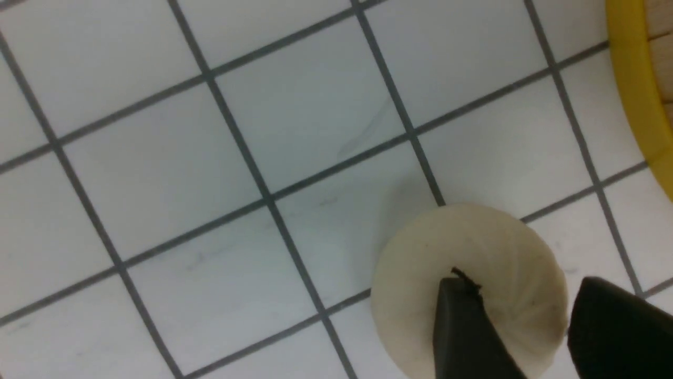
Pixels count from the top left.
Q1. Need depth of the surface at 309,137 from the camera.
A) 14 centimeters
B) 22 centimeters
C) 9 centimeters
A1. A) 14 centimeters

Q2. For this image, determine the depth of the surface at 242,280.
A) 28 centimeters
B) 14 centimeters
A2. B) 14 centimeters

Q3. Is the camera more than 20 centimeters away from the surface at 543,16?
A) Yes
B) No
A3. B) No

